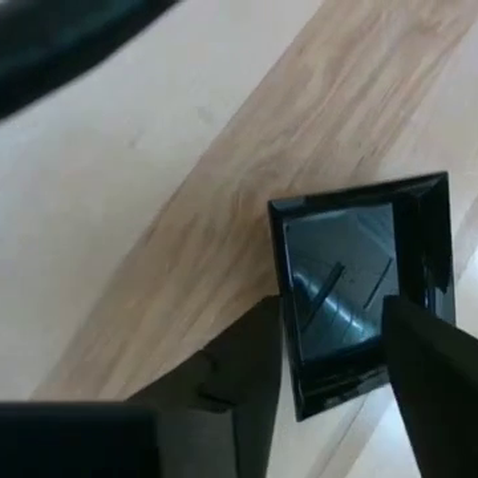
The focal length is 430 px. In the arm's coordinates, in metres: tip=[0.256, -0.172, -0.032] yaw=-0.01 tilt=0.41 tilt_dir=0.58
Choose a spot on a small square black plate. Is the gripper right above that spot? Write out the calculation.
Small square black plate: at (363, 284)
Where the gripper would land: (313, 303)
Gap right in the image ≈ 0.018 m
Gap up in the image ≈ 0.003 m
Image right, in the arm's axes = (cos(yaw), sin(yaw)) = (cos(-0.01), sin(-0.01)) = (1.000, -0.010)
Image up, in the arm's axes = (-sin(yaw), cos(yaw)) = (0.010, 1.000)
Move = gap right × image right + gap up × image up = 0.018 × (1.000, -0.010) + 0.003 × (0.010, 1.000) = (0.018, 0.003) m
New position = tip + move = (0.256, -0.172) + (0.018, 0.003) = (0.274, -0.169) m
Length of the move = √(0.018² + 0.003²) = 0.018 m
Lined up (within 0.02 m)? 0.018 < 0.02, so yes
